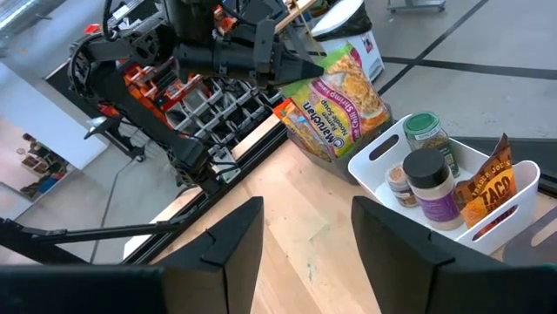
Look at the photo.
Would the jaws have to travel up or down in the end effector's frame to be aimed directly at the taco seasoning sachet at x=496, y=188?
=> down
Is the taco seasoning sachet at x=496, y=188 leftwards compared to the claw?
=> no
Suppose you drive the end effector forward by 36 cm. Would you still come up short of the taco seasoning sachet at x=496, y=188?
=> no
